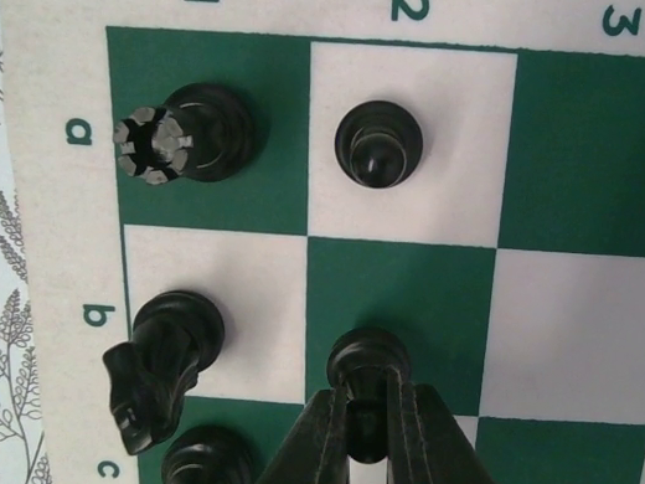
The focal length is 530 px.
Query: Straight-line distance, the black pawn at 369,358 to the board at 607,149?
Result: 60 mm.
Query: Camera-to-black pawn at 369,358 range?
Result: 104 mm.
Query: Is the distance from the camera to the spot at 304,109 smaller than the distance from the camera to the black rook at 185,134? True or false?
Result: False.
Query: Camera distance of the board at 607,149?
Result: 94 mm.
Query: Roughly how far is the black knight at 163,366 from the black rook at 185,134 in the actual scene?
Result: 42 mm.
